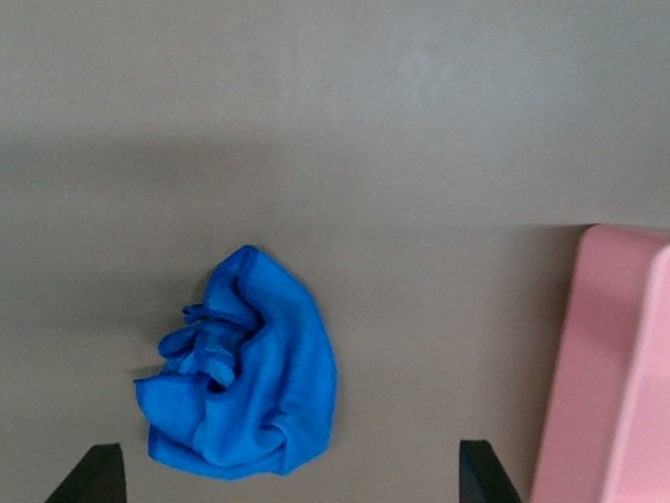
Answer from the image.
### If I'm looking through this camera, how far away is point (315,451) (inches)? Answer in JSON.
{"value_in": 15.9}

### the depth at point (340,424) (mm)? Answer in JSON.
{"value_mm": 423}

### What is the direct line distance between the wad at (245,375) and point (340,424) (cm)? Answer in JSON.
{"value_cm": 9.4}

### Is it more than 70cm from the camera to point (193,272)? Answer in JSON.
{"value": false}

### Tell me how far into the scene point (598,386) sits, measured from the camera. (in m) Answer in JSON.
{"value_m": 0.353}

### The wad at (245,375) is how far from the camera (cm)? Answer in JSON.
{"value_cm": 36.6}

